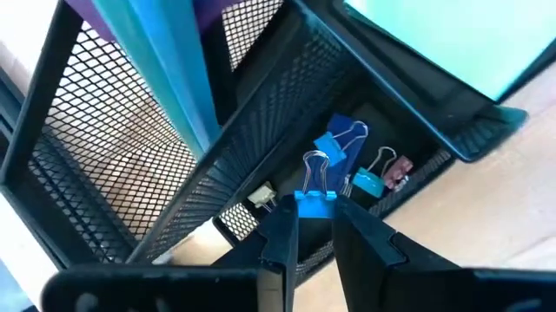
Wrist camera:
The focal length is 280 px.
Tell me the distance from the camera to the surface at <387, 155>.
Answer: Estimated at 144 mm.
What distance separates the surface at <236, 21> from the camera?
Answer: It's roughly 156 mm from the lens.
What's the range from the camera to the surface at <419, 87>?
Answer: Estimated at 122 mm.
Depth estimate for the surface at <364, 190>, please.
Answer: 149 mm.
camera to the surface at <305, 261> longer than camera to the surface at <408, 29>?
Answer: yes
Could you estimate how far the surface at <429, 87> is from the camera?
Answer: Roughly 121 mm from the viewpoint.
Quick check: how far is the surface at <429, 87> from the surface at <364, 190>?
Answer: Around 59 mm, point to point.
